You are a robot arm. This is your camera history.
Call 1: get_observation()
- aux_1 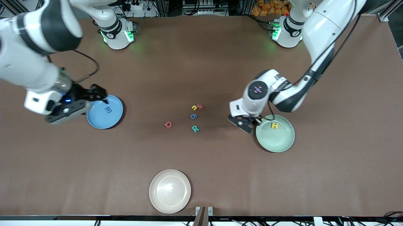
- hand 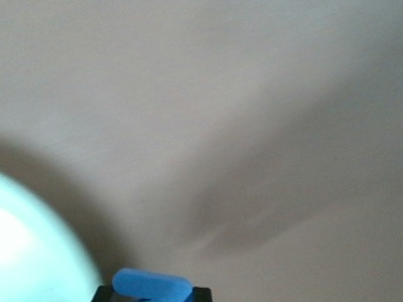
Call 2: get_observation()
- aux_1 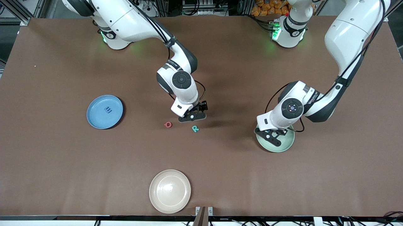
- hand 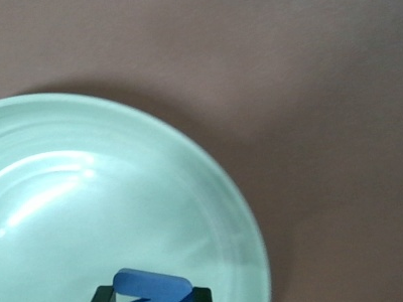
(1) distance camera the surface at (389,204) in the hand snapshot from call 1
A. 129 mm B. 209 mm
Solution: B. 209 mm
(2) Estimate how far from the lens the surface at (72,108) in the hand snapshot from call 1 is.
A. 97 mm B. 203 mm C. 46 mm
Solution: B. 203 mm
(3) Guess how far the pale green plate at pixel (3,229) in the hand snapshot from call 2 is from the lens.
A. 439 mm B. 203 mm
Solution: B. 203 mm
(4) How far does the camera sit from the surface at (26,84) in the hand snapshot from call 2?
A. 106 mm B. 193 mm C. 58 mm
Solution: B. 193 mm
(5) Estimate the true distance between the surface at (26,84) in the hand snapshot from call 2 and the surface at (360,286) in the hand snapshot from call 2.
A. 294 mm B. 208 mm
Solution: B. 208 mm
